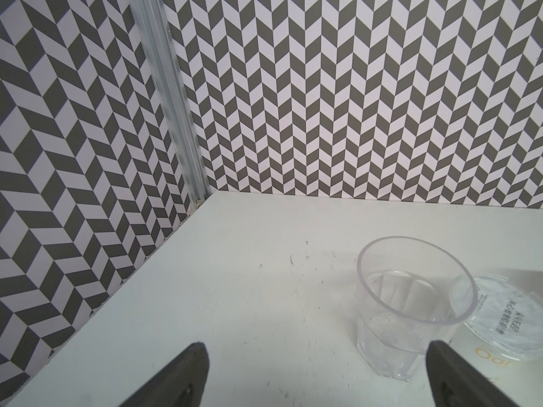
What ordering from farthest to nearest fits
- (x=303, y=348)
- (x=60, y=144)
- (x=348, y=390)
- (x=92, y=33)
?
1. (x=92, y=33)
2. (x=60, y=144)
3. (x=303, y=348)
4. (x=348, y=390)

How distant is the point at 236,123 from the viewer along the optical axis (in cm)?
46.1

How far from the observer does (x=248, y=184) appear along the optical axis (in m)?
0.517

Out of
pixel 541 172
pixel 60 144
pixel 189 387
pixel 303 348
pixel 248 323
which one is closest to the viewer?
pixel 189 387

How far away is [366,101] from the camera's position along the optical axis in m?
0.388

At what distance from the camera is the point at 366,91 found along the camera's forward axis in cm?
38.1

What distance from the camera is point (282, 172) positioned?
48.3 cm

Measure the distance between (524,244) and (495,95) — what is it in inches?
8.97

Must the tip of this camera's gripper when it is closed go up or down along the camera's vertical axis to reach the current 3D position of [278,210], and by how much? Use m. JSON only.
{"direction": "up", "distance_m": 0.041}

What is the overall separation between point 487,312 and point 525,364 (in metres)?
0.080

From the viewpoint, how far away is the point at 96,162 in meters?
0.337

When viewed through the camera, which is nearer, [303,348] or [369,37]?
[303,348]

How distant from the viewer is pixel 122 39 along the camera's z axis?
36.8 centimetres

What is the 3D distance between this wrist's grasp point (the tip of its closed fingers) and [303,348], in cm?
13.5

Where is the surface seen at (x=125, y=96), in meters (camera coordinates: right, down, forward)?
(-0.214, -0.147, 0.376)

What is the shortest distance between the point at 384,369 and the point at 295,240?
18.9 centimetres

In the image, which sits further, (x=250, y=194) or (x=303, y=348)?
(x=250, y=194)

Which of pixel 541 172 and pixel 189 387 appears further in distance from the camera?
pixel 541 172

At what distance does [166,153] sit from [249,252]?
0.878 feet

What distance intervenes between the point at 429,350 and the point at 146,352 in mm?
241

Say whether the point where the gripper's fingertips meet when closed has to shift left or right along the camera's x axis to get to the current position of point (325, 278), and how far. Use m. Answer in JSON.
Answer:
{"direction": "right", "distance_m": 0.055}

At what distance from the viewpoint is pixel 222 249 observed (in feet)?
1.115

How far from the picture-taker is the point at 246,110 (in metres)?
0.443

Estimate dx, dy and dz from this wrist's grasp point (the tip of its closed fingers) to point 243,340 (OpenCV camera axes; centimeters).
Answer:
(-3.8, 6.9, 12.7)

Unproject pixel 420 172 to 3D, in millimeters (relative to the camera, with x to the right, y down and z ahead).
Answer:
(292, -57, 415)

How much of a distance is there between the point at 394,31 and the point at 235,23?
246 millimetres

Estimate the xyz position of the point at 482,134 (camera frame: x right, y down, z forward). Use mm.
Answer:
(374, -116, 365)
